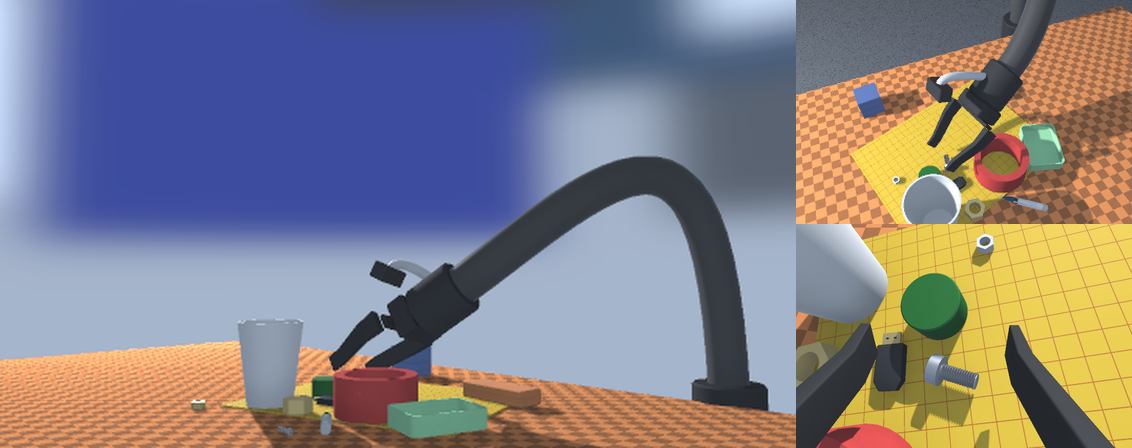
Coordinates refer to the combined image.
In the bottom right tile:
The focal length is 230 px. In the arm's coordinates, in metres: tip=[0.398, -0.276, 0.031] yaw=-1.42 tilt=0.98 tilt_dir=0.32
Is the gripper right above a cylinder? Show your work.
Cylinder: at (934, 306)
Going straight down, the gripper lands at: (958, 354)
Gap right in the picture ≈ -0.010 m
Gap up in the picture ≈ 0.026 m
Picture right, in the arm's axes = (cos(yaw), sin(yaw)) = (cos(-1.42), sin(-1.42)) = (0.150, -0.989)
Picture up, in the arm's axes = (-sin(yaw), cos(yaw)) = (0.989, 0.150)
Move = gap right * picture right + gap up * picture up = -0.010 * (0.150, -0.989) + 0.026 * (0.989, 0.150) = (0.024, 0.014) m
New position = tip + move = (0.398, -0.276) + (0.024, 0.014) = (0.422, -0.262) m
Length of the move = sqrt(0.024^2 + 0.014^2) = 0.028 m
Lined up (within 0.02 m)? 0.028 >= 0.02, so no
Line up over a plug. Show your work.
Plug: at (890, 363)
Going straight down, the gripper lands at: (958, 354)
Gap right in the picture ≈ -0.045 m
Gap up in the picture ≈ -0.006 m
Picture right, in the arm's axes = (cos(yaw), sin(yaw)) = (cos(-1.42), sin(-1.42)) = (0.150, -0.989)
Picture up, in the arm's axes = (-sin(yaw), cos(yaw)) = (0.989, 0.150)
Move = gap right * picture right + gap up * picture up = -0.045 * (0.150, -0.989) + (-0.006) * (0.989, 0.150) = (-0.013, 0.044) m
New position = tip + move = (0.398, -0.276) + (-0.013, 0.044) = (0.385, -0.232) m
Length of the move = sqrt((-0.013)^2 + 0.044^2) = 0.046 m
Lined up before moving (within 0.02 m)? 0.046 >= 0.02, so no
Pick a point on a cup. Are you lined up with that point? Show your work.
Cup: at (815, 250)
Going straight down, the gripper lands at: (958, 354)
Gap right in the picture ≈ -0.057 m
Gap up in the picture ≈ 0.041 m
Picture right, in the arm's axes = (cos(yaw), sin(yaw)) = (cos(-1.42), sin(-1.42)) = (0.150, -0.989)
Picture up, in the arm's axes = (-sin(yaw), cos(yaw)) = (0.989, 0.150)
Move = gap right * picture right + gap up * picture up = -0.057 * (0.150, -0.989) + 0.041 * (0.989, 0.150) = (0.032, 0.063) m
New position = tip + move = (0.398, -0.276) + (0.032, 0.063) = (0.430, -0.213) m
Length of the move = sqrt(0.032^2 + 0.063^2) = 0.071 m
Lined up (within 0.02 m)? 0.071 >= 0.02, so no
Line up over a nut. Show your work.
Nut: at (985, 240)
Going straight down, the gripper lands at: (958, 354)
Gap right in the picture ≈ 0.021 m
Gap up in the picture ≈ 0.091 m
Picture right, in the arm's axes = (cos(yaw), sin(yaw)) = (cos(-1.42), sin(-1.42)) = (0.150, -0.989)
Picture up, in the arm's axes = (-sin(yaw), cos(yaw)) = (0.989, 0.150)
Move = gap right * picture right + gap up * picture up = 0.021 * (0.150, -0.989) + 0.091 * (0.989, 0.150) = (0.093, -0.007) m
New position = tip + move = (0.398, -0.276) + (0.093, -0.007) = (0.491, -0.283) m
Length of the move = sqrt(0.093^2 + (-0.007)^2) = 0.093 m
Lined up before moving (within 0.02 m)? 0.093 >= 0.02, so no
